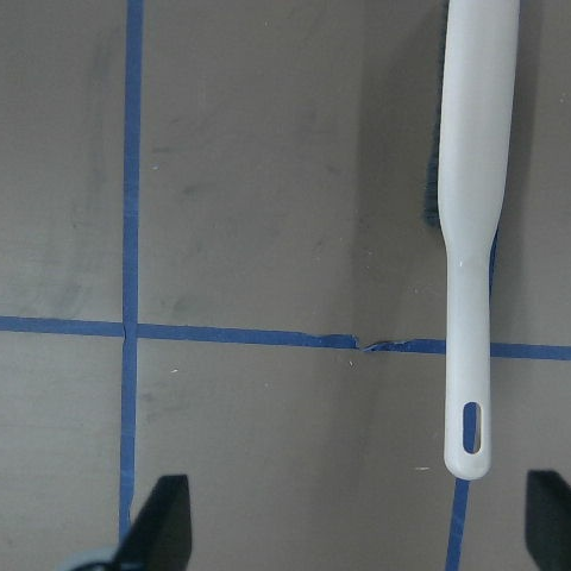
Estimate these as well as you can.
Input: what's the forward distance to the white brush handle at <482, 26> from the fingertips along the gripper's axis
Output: 15.4 cm
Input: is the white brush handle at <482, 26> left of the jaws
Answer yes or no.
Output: no
